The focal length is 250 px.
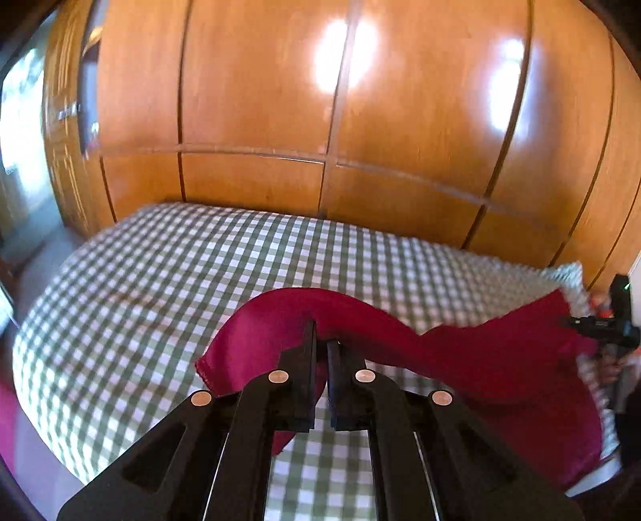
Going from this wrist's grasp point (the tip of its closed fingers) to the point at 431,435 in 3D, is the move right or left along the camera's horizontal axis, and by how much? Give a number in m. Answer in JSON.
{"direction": "right", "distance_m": 0.034}

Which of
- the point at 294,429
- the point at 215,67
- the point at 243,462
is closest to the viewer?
the point at 243,462

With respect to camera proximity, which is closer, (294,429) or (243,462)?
(243,462)

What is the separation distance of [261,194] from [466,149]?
513 mm

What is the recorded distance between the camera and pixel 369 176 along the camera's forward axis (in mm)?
531

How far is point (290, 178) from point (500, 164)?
20.96 inches

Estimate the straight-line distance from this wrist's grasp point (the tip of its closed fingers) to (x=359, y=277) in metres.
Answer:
0.317

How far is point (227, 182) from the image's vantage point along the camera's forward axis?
22.39 inches

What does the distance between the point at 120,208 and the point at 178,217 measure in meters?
0.394

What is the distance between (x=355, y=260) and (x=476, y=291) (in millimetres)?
276

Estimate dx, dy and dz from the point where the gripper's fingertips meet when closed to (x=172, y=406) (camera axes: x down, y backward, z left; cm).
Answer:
(12.6, -8.2, 16.7)

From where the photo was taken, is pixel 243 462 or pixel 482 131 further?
pixel 482 131

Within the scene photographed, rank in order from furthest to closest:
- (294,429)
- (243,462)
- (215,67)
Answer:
(215,67)
(294,429)
(243,462)

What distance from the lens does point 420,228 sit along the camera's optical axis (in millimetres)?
593

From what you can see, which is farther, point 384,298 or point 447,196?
point 447,196

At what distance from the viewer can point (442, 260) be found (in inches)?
19.91

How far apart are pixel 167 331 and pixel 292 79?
51.8 cm

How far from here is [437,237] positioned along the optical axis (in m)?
0.601

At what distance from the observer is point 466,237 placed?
0.586m

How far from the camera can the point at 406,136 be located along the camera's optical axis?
0.460 metres

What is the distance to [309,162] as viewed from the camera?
0.523 meters

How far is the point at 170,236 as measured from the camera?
0.443 meters

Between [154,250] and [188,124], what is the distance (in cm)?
32.5

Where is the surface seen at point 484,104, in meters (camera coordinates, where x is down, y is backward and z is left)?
(-0.361, -0.367, -0.373)

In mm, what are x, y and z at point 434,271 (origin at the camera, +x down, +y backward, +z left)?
(10, -474, -242)

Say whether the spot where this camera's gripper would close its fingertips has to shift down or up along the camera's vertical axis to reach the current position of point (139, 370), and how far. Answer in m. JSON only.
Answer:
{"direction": "down", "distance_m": 0.098}

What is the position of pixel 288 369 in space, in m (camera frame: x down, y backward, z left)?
(0.037, -0.084, 0.011)
